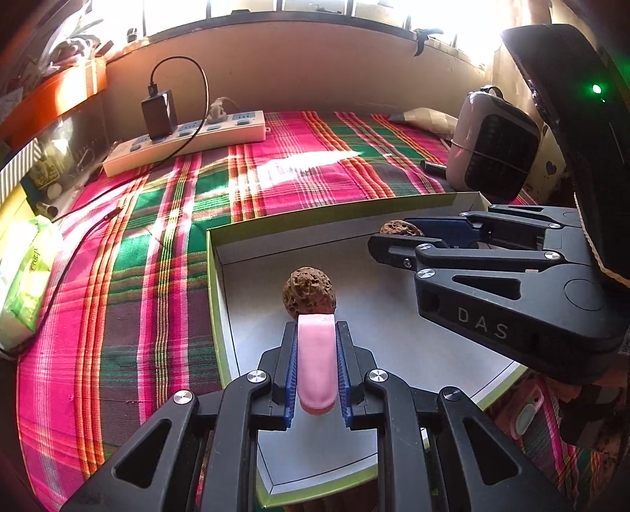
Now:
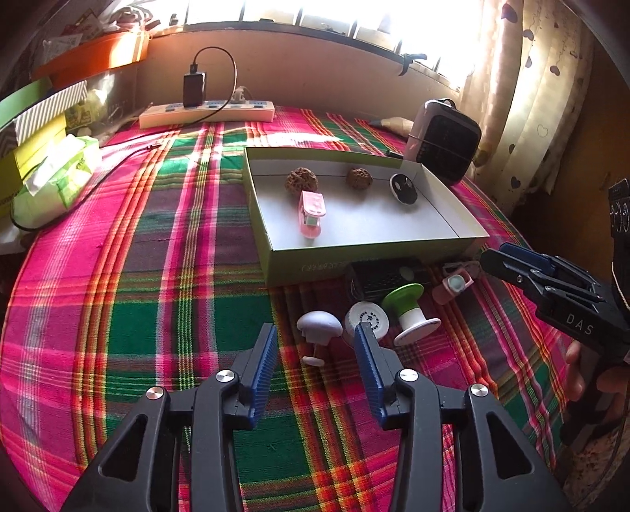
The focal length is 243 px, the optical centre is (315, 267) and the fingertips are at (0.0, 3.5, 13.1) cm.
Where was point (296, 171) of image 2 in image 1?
[292, 279]
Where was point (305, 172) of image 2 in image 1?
[305, 278]
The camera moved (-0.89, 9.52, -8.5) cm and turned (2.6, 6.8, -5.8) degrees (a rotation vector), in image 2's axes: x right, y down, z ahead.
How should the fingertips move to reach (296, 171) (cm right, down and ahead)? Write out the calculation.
Same point in image 1: (292, 279)
Lens distortion: small
Without the rotation = (292, 279) rotated by (-2.6, -6.8, 5.8) degrees = (261, 286)
Shift in y = 286 − 171 = 115 px
Pixels from centre = 286 − 267 = 19 px
Depth = (focal length × move down − pixels from centre × move ahead) ÷ shift = (243 × 9.52 − 19 × (-8.5)) ÷ 115 = (2313.36 − (-161.5)) ÷ 115 = 2474.86 ÷ 115 = 21.5 cm
Right of the camera ≈ -1.7 cm
Down from the camera ≈ -9.1 cm
Offset = (right, down, depth) − fingertips = (-1.7, -9.1, 21.5) − (0.0, 3.5, 13.1) = (-1.7, -12.6, 8.4) cm
Between the fingers? no
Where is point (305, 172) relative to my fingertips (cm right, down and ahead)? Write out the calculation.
Same point in image 1: (305, 278)
Lens distortion: small
Without the rotation = (305, 278) rotated by (-2.6, -6.8, 5.8) degrees = (274, 287)
Shift in y = 287 − 172 = 115 px
Pixels from centre = 287 − 267 = 20 px
Depth = (focal length × move down − pixels from centre × move ahead) ÷ shift = (243 × 9.52 − 20 × (-8.5)) ÷ 115 = (2313.36 − (-170)) ÷ 115 = 2483.36 ÷ 115 = 21.6 cm
Right of the camera ≈ -0.9 cm
Down from the camera ≈ -8.9 cm
Offset = (right, down, depth) − fingertips = (-0.9, -8.9, 21.6) − (0.0, 3.5, 13.1) = (-0.9, -12.4, 8.5) cm
Between the fingers? no
